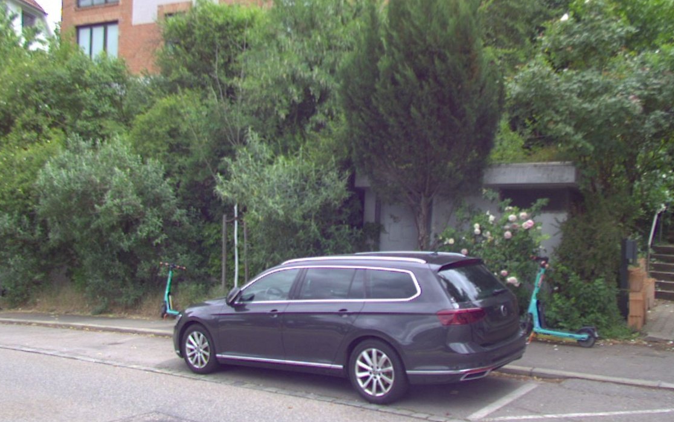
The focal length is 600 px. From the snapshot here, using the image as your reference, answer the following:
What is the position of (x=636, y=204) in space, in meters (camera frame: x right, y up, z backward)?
(4.68, 0.09, -9.65)

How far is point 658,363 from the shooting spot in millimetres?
6996

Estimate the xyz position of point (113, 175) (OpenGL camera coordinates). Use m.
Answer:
(-4.79, 0.74, -12.87)

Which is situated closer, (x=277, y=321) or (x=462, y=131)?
(x=277, y=321)

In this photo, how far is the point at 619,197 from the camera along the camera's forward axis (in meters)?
9.95

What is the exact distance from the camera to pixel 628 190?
391 inches

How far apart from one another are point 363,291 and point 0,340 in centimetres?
869

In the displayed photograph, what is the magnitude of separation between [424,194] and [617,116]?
2949 millimetres

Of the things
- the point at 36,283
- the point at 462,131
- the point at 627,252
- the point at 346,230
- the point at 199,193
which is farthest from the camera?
the point at 36,283

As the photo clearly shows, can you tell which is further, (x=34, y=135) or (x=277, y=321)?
(x=34, y=135)

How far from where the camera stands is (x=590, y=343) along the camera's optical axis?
26.8 ft

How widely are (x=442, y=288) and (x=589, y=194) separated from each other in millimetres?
5346

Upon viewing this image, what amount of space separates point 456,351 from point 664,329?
5347mm

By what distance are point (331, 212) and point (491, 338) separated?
204 inches

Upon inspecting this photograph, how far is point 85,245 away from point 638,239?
11507mm

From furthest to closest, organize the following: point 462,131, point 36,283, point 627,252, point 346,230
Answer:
point 36,283 → point 346,230 → point 627,252 → point 462,131

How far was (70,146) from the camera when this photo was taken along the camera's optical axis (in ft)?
47.5

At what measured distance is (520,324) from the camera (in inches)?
247

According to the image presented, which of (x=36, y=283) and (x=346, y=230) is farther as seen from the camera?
(x=36, y=283)

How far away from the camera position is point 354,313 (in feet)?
20.0

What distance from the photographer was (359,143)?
36.2ft

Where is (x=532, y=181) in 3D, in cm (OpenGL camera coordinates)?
(311, 45, -979)

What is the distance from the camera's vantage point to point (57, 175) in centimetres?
1387
